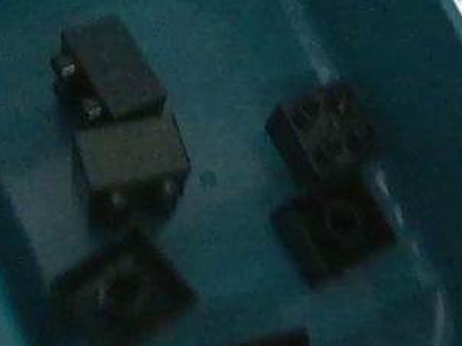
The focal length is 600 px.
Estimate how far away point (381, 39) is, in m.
0.222
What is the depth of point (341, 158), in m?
0.222
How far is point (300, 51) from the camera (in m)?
0.245
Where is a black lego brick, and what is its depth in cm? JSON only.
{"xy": [332, 228], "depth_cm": 21.0}
